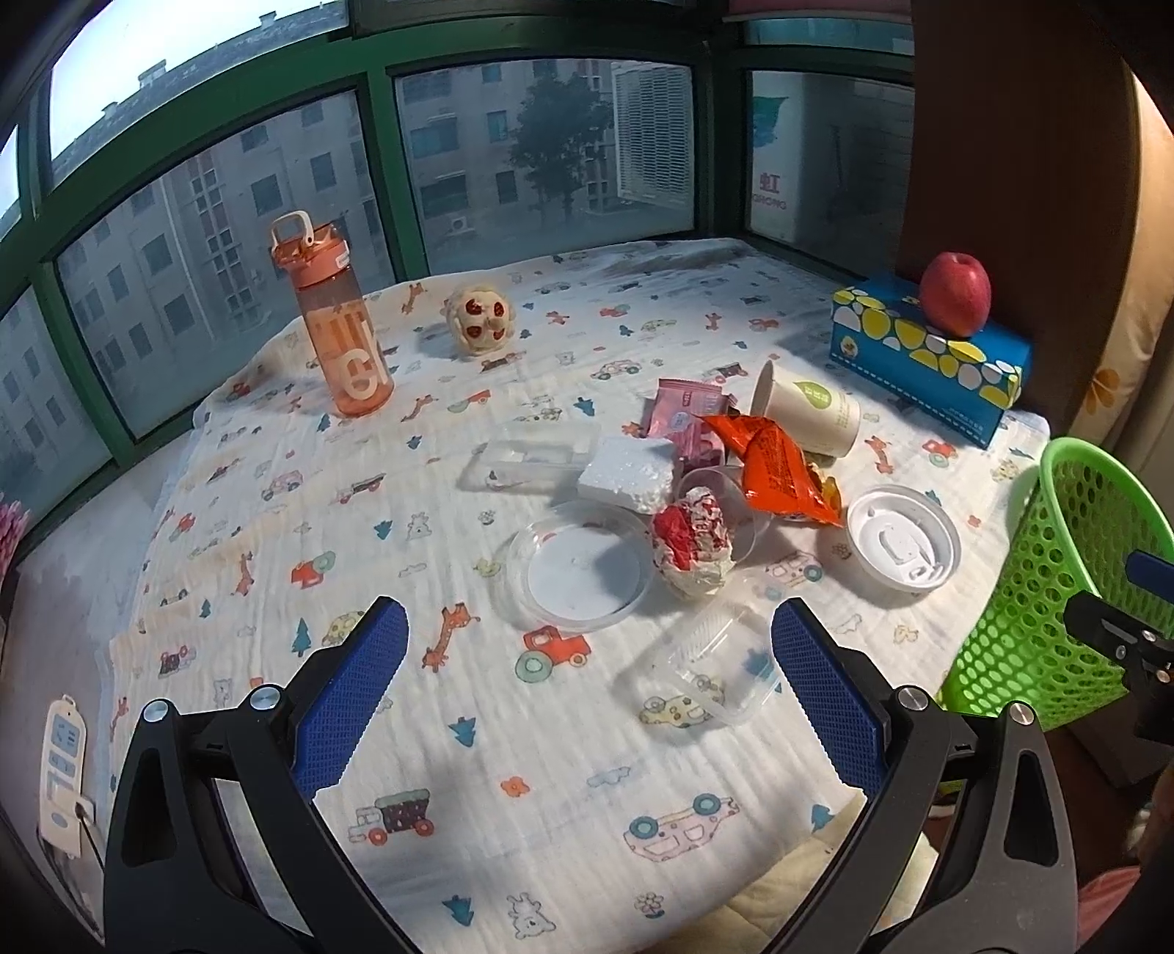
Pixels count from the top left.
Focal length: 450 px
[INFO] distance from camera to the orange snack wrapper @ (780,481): 0.25 m.
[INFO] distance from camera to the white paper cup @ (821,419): 0.31 m.
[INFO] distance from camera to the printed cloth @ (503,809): 0.18 m.
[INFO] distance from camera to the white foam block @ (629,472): 0.31 m.
